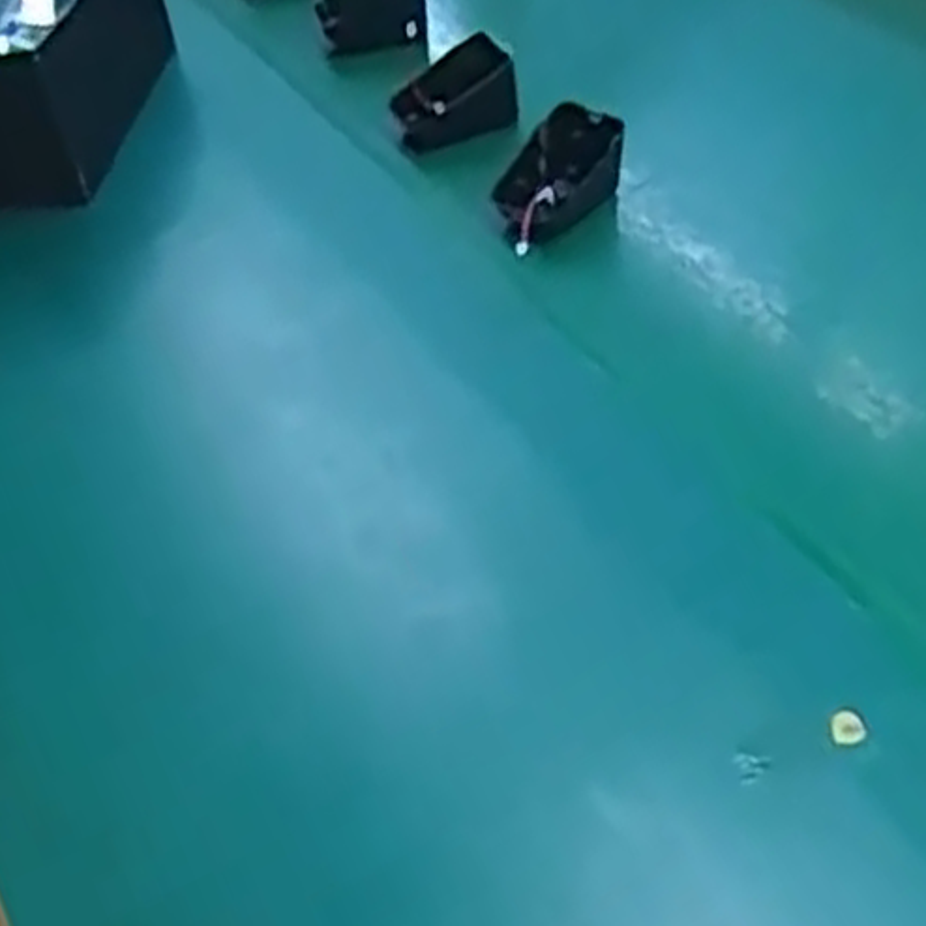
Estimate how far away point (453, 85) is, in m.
0.711
